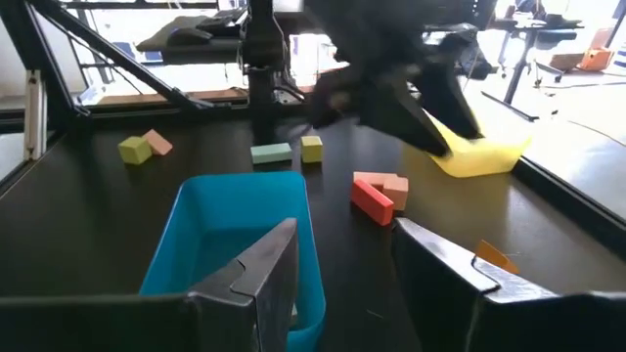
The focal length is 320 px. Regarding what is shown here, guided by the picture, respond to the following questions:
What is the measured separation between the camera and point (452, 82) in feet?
0.892

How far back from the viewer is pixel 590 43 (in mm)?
3385

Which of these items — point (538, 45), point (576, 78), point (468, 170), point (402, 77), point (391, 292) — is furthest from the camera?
point (576, 78)

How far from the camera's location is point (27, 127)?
1.622 feet

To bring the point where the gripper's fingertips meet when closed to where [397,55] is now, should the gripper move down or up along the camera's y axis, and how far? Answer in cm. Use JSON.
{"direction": "up", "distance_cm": 12.0}

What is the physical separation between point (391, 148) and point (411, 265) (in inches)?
18.48

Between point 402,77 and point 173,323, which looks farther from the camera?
point 402,77

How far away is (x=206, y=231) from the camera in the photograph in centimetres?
36.3

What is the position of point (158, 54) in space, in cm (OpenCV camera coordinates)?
(-48.1, -36.5, 94.6)

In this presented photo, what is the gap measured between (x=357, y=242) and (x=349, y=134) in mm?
270

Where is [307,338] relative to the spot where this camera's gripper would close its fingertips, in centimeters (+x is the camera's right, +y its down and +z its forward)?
(-1.8, 9.3, 10.6)

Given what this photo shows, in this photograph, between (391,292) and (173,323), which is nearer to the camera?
(173,323)

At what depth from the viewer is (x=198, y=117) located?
615 mm

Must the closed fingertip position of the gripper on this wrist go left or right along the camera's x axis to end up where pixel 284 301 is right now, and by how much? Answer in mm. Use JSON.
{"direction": "left", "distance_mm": 19}

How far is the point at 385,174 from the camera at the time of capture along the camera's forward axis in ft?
1.433

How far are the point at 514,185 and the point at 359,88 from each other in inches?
13.32

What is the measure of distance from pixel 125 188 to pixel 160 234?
0.390 ft

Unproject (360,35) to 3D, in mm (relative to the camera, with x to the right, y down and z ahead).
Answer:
(34, -116, 262)

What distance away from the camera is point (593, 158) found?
0.505 meters

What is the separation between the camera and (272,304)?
69mm

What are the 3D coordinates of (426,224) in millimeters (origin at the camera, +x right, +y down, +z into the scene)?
(130, 59, 383)

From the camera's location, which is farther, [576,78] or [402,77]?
[576,78]

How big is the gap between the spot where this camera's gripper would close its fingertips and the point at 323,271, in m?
0.227

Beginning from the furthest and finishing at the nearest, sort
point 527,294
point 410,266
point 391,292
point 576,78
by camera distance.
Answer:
1. point 576,78
2. point 391,292
3. point 410,266
4. point 527,294

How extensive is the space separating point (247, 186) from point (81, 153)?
13.60 inches

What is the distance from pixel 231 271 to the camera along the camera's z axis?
68mm

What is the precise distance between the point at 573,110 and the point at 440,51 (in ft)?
11.502
